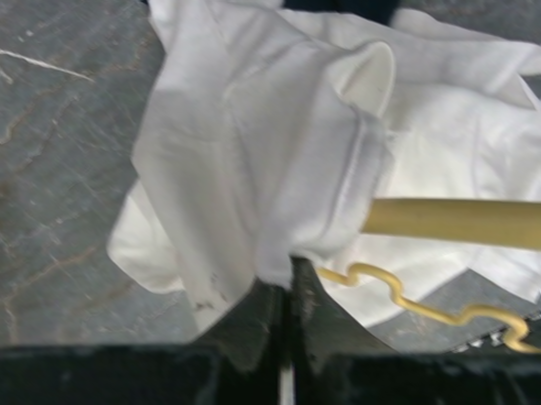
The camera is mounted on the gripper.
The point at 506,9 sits 306 millimeters from the camera.
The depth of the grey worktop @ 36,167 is 310 millimeters.
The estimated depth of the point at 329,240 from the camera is 135 millimeters.
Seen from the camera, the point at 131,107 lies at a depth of 307 millimeters.
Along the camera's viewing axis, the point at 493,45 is 269 millimeters out.
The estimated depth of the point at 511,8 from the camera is 306 millimeters.
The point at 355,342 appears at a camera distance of 77 millimeters.
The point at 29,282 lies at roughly 319 millimeters from the camera.
